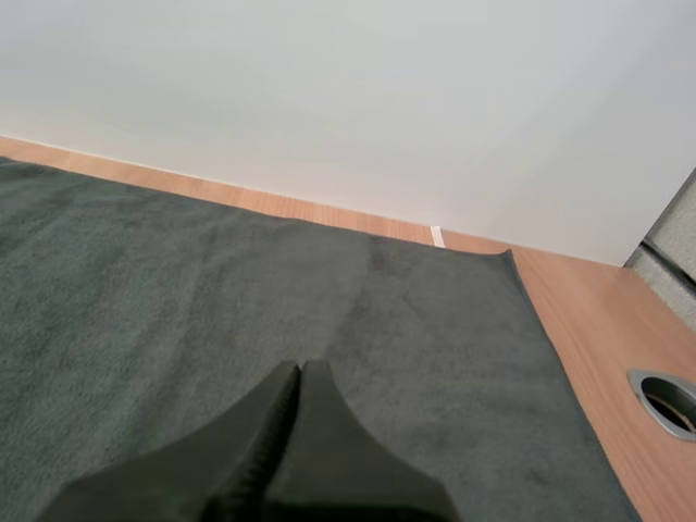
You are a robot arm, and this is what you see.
Which one is more in the foreground, the towel at 163,272 or the point at 504,200?
Answer: the towel at 163,272
I need the actual distance from the towel at 163,272 to the point at 504,200, not the on-screen one. Answer in centimeters.
Answer: 36.4 centimetres
The point at 543,394 vs the point at 106,99, which is nearer the lens?
Answer: the point at 543,394
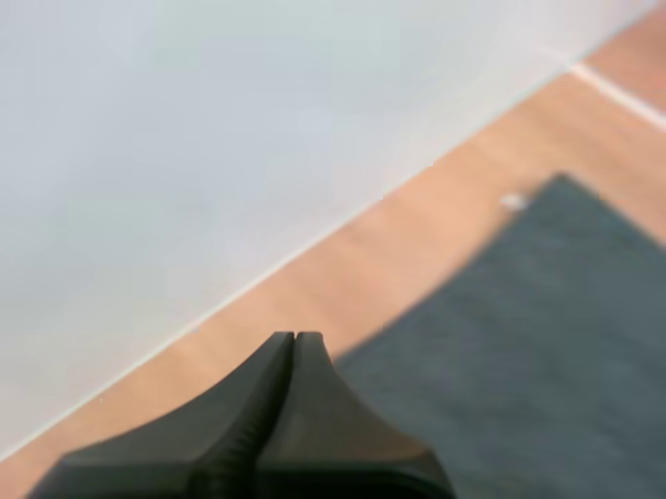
Which one is more in the foreground, the point at 548,19 or the point at 523,390?
Answer: the point at 523,390
I need the actual distance from the table at 416,239 to the point at 548,19, not the on-screen one. Answer in centimeters.
Answer: 16.5 centimetres
The point at 614,85 vs the point at 249,339, which is nearer the lens?
Answer: the point at 249,339
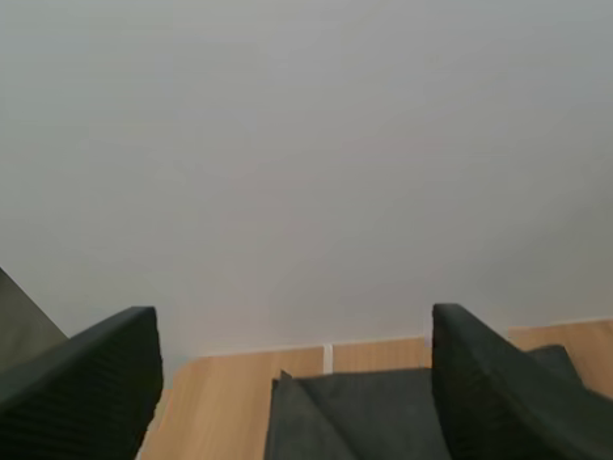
Which one is more in the foreground, the towel at 354,438 or the point at 92,80?
Answer: the point at 92,80
I need the actual distance from the towel at 354,438 to the point at 498,304, not the on-screen one. Answer in centimeters.
Answer: 20.1 centimetres
The point at 528,307 vs the point at 461,431, which is nearer the lens?
Answer: the point at 461,431
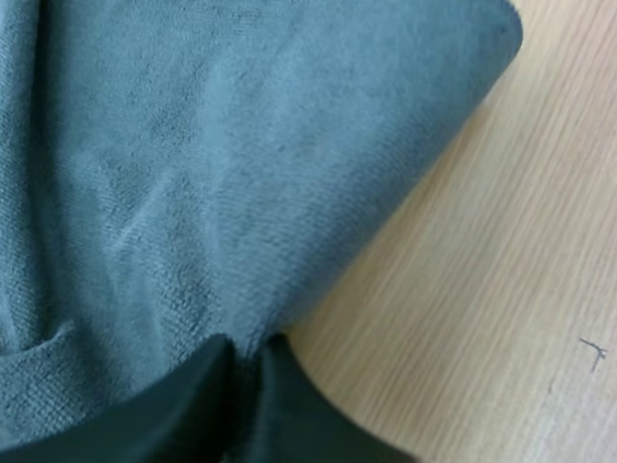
Which one is more in the foreground, the point at 568,416 or the point at 99,148?
Answer: the point at 568,416
I need the actual distance from the towel at 162,166 to the point at 63,186, not the on-screen one. Answer in centimeters.
Answer: 5.9 centimetres
The point at 63,186 vs the point at 521,194, which is nearer the lens?
Answer: the point at 521,194
